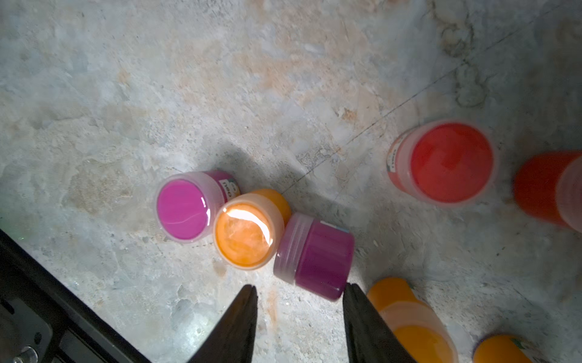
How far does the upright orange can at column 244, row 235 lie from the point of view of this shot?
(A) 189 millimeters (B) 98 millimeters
B
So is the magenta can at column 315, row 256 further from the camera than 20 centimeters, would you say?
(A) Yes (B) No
B
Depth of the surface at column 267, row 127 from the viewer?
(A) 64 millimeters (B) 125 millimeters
B
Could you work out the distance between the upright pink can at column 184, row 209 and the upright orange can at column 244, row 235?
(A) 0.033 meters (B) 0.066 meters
A
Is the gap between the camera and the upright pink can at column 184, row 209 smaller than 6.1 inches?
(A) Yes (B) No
A
